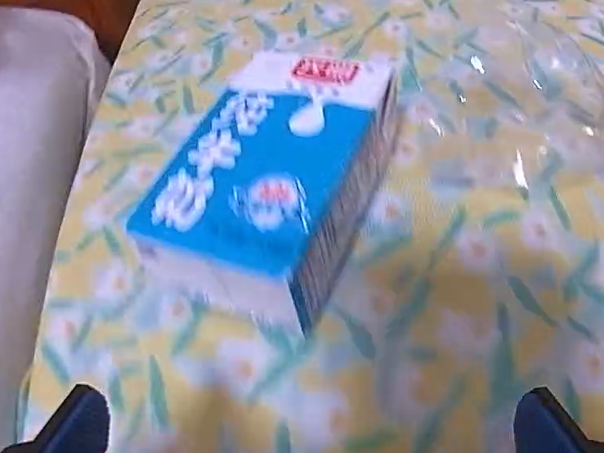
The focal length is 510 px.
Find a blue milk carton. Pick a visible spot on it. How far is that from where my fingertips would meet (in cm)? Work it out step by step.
Where the fingertips would meet: at (310, 391), depth ≈ 13.1 cm
Blue milk carton: at (248, 223), depth ≈ 15.1 cm
Ahead = object depth - fingertip depth = 15.1 - 13.1 = 2.0 cm
Right of the fingertips ≈ -1.8 cm
Down from the fingertips ≈ -4.6 cm
Straight-line distance = √(ahead² + right² + down²) = √(2.0² + (-1.8)² + (-4.6)²) = 5.3 cm
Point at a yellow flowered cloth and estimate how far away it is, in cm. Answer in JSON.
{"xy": [262, 451], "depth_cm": 15.2}
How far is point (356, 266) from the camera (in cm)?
18.5
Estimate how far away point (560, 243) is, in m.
0.180
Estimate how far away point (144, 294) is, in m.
0.191
